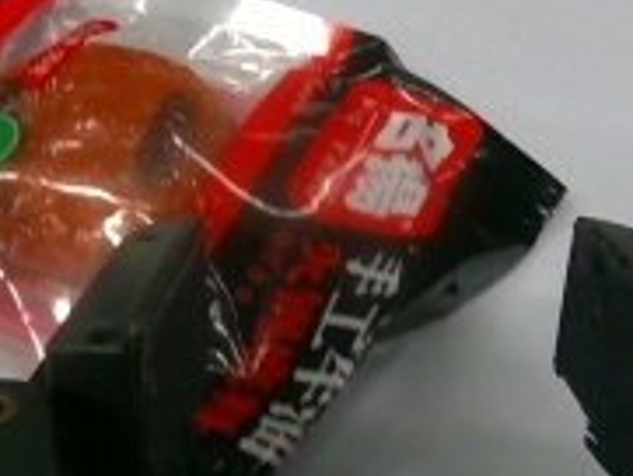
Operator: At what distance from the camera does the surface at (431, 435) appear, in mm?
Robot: ~141 mm
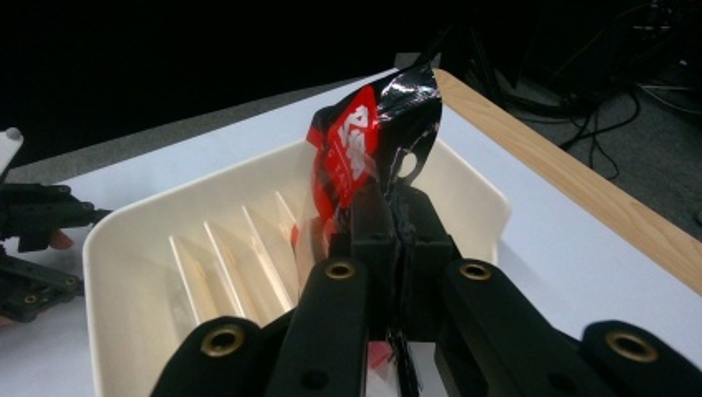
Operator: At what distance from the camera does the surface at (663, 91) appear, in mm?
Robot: ~1562 mm
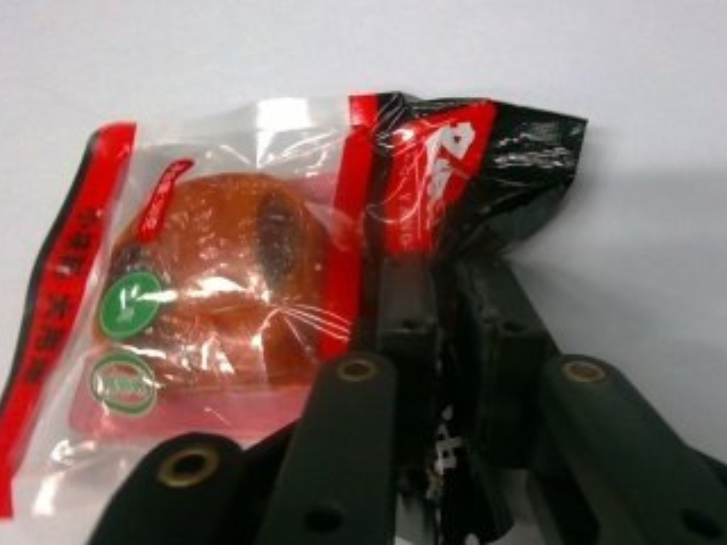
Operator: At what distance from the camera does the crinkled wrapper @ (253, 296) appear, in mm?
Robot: ~101 mm
